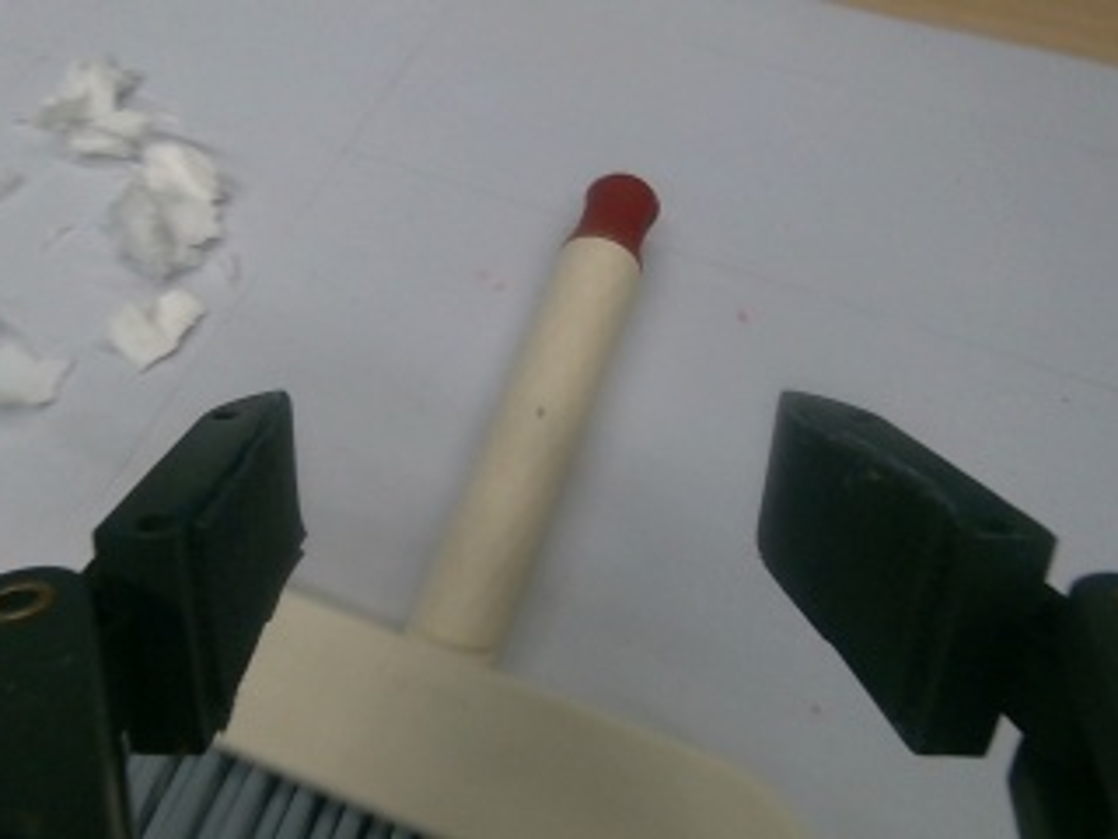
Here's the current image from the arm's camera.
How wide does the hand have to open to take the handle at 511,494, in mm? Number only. 20
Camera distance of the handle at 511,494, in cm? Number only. 18.3
